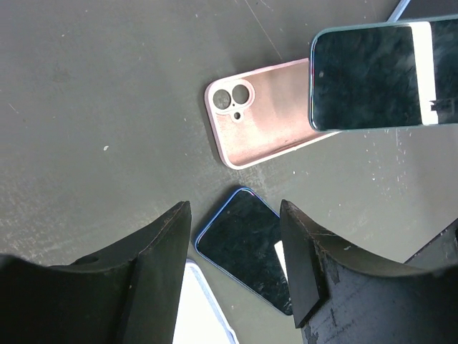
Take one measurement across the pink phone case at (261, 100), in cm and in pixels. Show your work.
Actual size ≈ 7.7 cm
Opposite edges: (251, 71), (281, 153)
Apparent size = √((281 − 251)² + (153 − 71)²) = 87 px
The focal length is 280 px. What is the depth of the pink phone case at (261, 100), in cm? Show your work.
Distance = focal length × actual size / apparent size = 280 × 7.7 / 87 = 24.8 cm
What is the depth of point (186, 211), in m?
0.133
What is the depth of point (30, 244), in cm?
19.5
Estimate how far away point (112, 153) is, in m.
0.207
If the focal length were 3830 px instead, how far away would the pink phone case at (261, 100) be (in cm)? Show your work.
Distance = focal length × actual size / apparent size = 3830 × 7.7 / 87 = 339.0 cm
